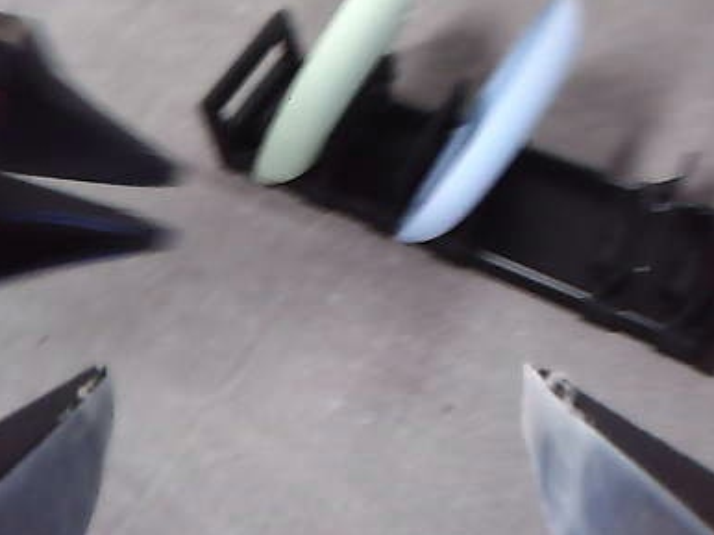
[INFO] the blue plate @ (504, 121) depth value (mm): 474
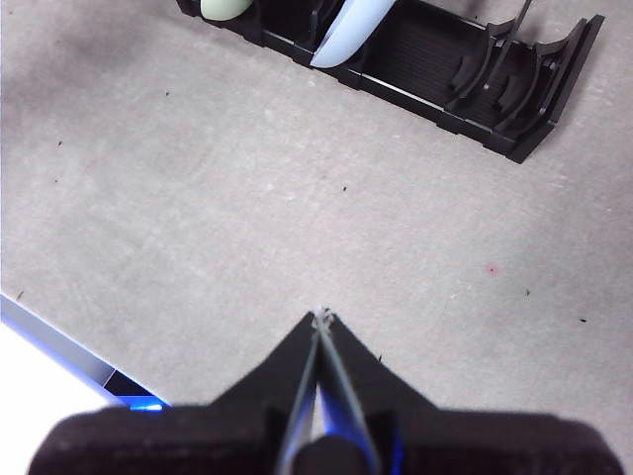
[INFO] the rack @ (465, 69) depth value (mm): 455
